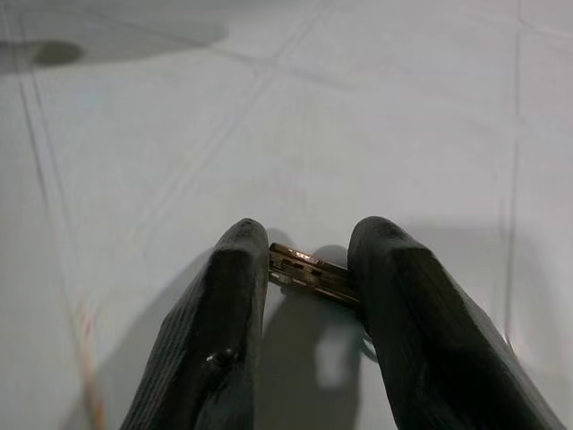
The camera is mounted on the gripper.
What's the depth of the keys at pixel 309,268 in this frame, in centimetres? 11 centimetres
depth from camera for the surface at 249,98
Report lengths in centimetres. 16 centimetres
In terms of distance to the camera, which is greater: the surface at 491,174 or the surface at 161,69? the surface at 161,69
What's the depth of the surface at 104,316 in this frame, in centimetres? 10 centimetres
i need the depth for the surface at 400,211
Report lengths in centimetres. 13 centimetres
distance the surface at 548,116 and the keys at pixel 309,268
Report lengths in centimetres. 14 centimetres
